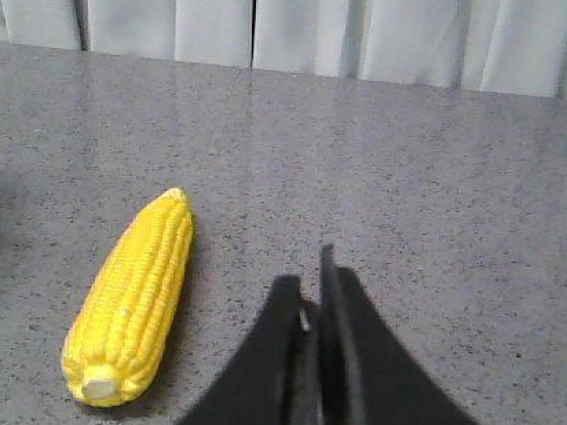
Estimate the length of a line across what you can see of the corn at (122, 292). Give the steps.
Physical span ≈ 4.7 cm
Endpoints: (94, 282), (173, 311)
Apparent span = √((173 - 94)² + (311 - 282)²) = 84 px
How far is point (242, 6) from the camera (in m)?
0.76
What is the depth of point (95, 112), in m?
0.66
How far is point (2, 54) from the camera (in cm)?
76.0
